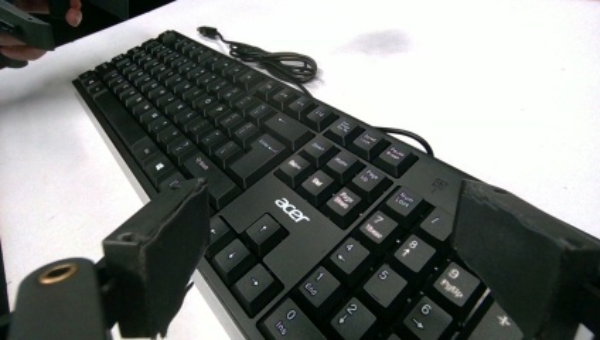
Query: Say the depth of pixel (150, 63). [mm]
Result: 316 millimeters from the camera.
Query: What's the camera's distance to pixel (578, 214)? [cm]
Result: It's roughly 14.4 centimeters from the lens.
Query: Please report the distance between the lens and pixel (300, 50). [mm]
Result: It's 319 millimeters away.
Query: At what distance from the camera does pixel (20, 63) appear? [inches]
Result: 13.4 inches or so.
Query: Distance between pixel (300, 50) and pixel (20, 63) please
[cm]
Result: Looks like 31.1 centimeters.
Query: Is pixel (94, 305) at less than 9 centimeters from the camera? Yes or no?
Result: Yes
